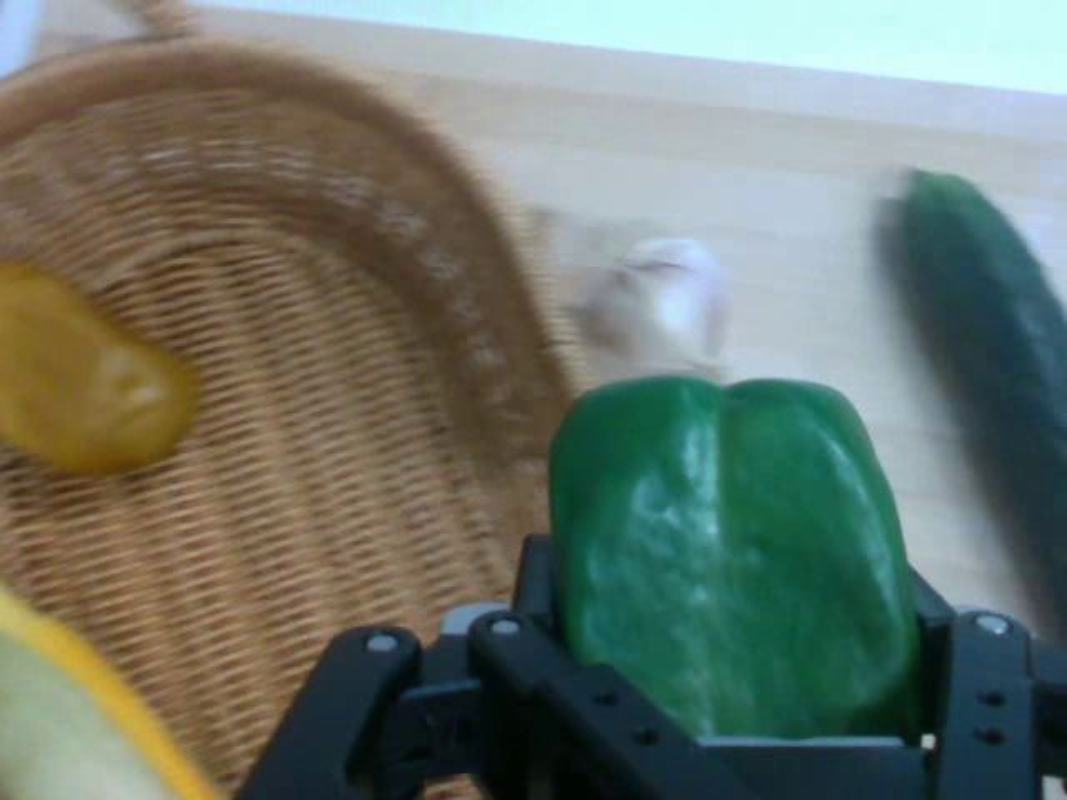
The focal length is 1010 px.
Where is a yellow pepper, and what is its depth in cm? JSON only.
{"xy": [97, 400], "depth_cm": 33.6}
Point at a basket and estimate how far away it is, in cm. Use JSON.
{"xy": [269, 217], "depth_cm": 38.9}
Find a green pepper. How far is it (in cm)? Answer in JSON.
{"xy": [727, 537], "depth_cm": 14.0}
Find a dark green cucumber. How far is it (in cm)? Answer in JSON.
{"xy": [987, 304], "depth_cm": 35.6}
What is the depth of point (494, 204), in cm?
31.7
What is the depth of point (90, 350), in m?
0.337
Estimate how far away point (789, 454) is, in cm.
14.4
